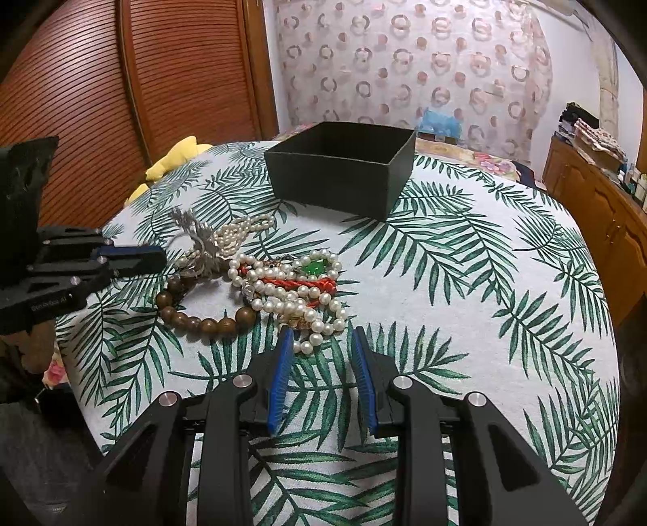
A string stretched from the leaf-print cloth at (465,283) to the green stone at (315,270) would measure 113 mm.
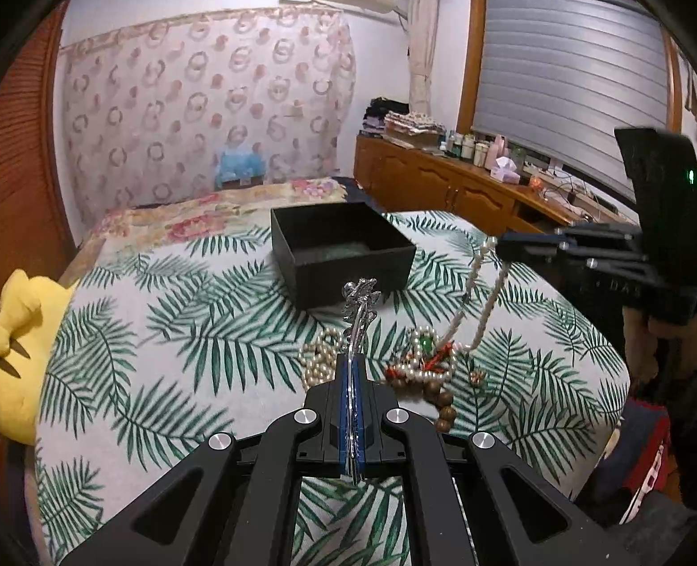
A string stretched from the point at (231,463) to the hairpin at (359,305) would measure 95 mm.
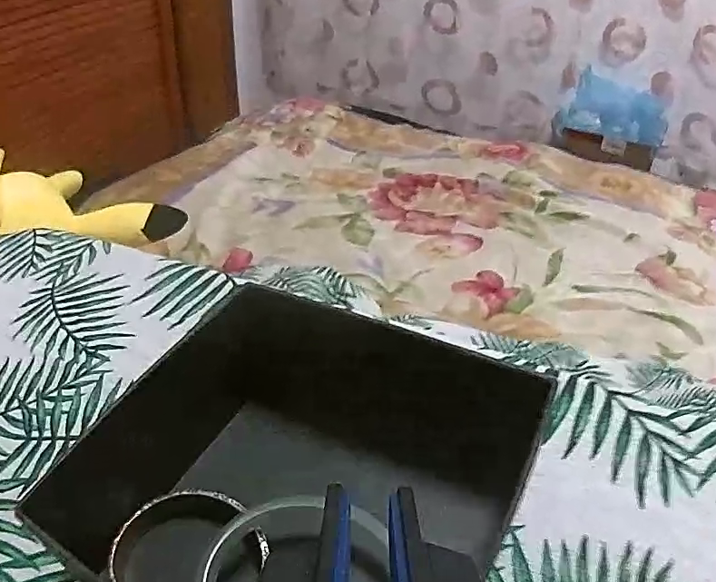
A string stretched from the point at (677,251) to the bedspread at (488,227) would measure 371 mm.
